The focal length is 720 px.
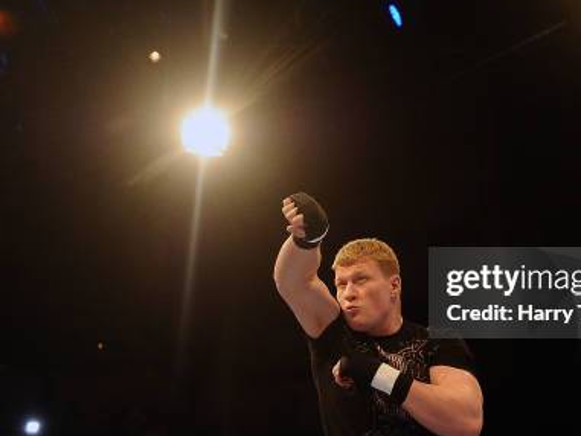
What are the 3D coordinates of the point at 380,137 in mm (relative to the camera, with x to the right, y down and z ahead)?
(877, -780, 6934)

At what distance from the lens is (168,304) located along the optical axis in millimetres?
7854

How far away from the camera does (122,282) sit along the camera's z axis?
778cm

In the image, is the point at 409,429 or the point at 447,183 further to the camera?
the point at 447,183

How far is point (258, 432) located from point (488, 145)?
389 centimetres

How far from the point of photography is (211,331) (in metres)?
7.93

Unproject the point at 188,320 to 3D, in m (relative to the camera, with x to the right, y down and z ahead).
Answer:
(-1.09, 1.11, 7.90)

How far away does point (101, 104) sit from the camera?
258 inches

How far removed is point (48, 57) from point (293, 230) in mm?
4254

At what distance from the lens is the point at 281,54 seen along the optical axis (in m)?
6.14

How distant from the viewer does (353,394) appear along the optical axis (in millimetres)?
2839

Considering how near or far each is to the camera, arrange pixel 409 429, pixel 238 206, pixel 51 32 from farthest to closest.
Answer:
pixel 238 206, pixel 51 32, pixel 409 429

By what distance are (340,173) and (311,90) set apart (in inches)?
43.5

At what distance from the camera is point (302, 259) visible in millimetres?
2972

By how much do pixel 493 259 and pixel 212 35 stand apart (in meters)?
3.67

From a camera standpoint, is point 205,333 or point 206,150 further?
point 205,333

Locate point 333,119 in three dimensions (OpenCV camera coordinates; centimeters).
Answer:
(40, -93, 675)

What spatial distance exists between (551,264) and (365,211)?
6.63ft

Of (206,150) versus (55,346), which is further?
(55,346)

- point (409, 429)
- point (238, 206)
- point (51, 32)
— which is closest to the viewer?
point (409, 429)

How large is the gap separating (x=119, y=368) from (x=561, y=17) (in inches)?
224

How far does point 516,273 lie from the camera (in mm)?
7358

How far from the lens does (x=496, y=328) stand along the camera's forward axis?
291 inches
